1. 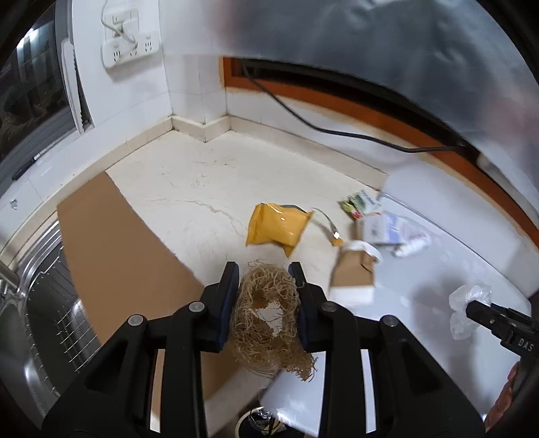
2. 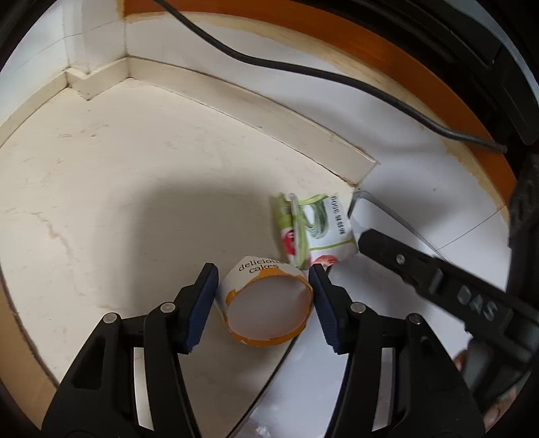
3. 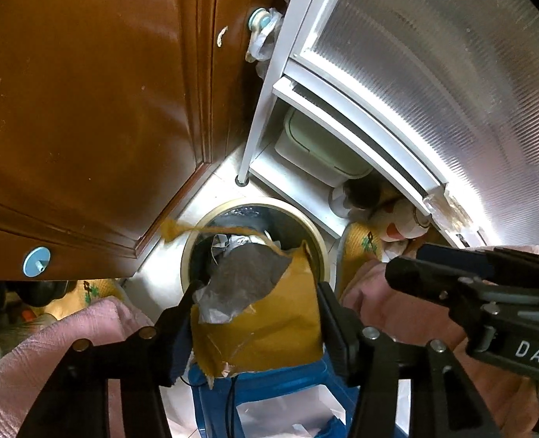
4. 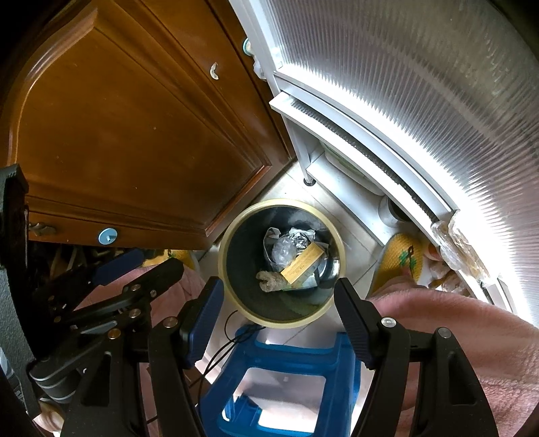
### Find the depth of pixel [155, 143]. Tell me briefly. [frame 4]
It's 246 mm away.

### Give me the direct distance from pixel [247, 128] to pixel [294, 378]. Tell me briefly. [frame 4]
It comes to 726 mm.

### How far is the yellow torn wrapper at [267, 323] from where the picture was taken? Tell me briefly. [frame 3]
86 mm or so.

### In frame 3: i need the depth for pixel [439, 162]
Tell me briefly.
222 mm, roughly.

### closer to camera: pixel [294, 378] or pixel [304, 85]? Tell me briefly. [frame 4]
I'd say pixel [304, 85].

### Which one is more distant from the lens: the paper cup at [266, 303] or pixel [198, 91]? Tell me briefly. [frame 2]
Pixel [198, 91] is the farther one.

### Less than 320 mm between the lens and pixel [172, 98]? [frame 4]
yes

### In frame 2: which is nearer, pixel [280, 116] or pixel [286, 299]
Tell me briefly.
Pixel [286, 299] is the nearer one.

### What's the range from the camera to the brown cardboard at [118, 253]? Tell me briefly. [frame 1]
Roughly 249 mm.

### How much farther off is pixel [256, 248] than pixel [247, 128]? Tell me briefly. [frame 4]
Estimated 180 mm.

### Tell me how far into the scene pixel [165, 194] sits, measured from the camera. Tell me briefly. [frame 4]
Maybe 348 mm.

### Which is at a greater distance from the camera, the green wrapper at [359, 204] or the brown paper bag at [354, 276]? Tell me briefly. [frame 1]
The green wrapper is further away.

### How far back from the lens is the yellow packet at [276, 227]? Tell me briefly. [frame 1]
245 mm, roughly.

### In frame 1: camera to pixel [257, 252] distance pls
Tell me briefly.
Somewhere near 264 mm.

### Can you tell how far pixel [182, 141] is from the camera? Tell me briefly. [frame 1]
It's roughly 474 mm from the lens.

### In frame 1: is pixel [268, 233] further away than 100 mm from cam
yes

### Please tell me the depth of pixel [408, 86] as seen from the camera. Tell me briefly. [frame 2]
Pixel [408, 86] sits about 118 mm away.

